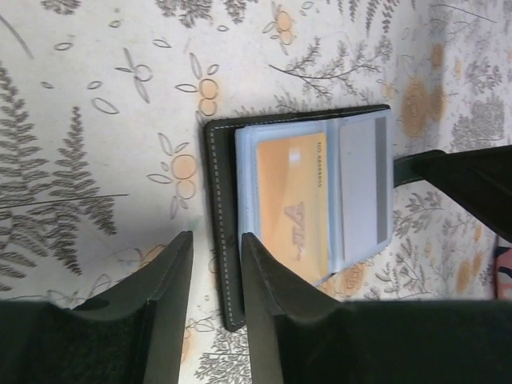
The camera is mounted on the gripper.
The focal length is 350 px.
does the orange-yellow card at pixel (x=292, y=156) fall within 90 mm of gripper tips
Yes.
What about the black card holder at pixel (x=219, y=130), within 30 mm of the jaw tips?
No.
